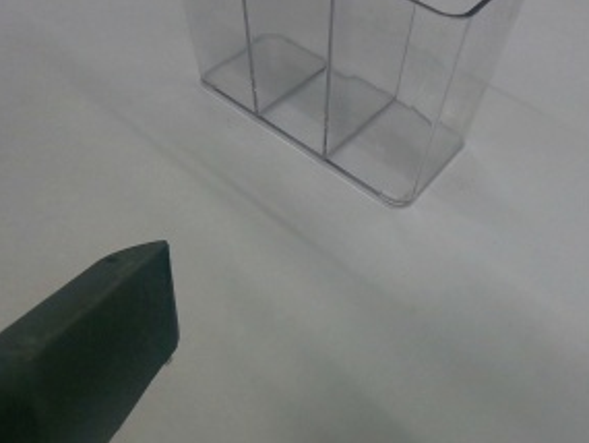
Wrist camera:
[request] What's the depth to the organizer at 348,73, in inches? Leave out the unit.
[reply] 6.0
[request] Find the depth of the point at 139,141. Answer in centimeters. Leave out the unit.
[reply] 21.2
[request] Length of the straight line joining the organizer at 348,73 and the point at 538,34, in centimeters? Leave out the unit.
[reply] 18.4
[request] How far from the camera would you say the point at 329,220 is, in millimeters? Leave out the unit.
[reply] 184
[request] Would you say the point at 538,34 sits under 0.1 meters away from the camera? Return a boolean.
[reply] false
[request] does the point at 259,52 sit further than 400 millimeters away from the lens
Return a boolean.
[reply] false
